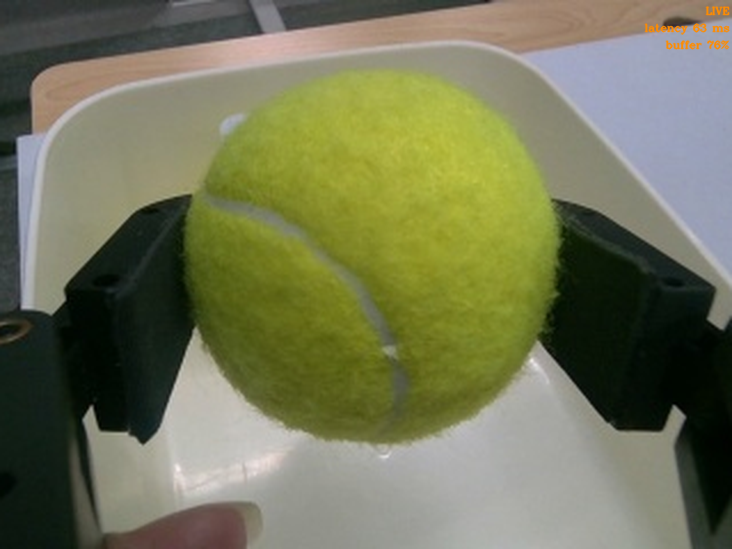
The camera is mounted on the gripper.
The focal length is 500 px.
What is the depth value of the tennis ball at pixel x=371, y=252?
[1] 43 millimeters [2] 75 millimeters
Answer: [2]
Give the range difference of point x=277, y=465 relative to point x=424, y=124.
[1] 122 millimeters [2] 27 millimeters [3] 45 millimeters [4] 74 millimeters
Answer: [1]
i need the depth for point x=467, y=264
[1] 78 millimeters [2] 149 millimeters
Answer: [1]
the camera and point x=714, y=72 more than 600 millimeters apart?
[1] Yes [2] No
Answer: [2]
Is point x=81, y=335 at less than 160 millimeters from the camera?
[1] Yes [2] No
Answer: [1]
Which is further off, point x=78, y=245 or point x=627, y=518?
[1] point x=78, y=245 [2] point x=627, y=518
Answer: [2]
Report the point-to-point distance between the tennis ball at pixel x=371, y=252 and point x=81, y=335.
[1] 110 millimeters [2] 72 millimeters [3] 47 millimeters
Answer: [3]
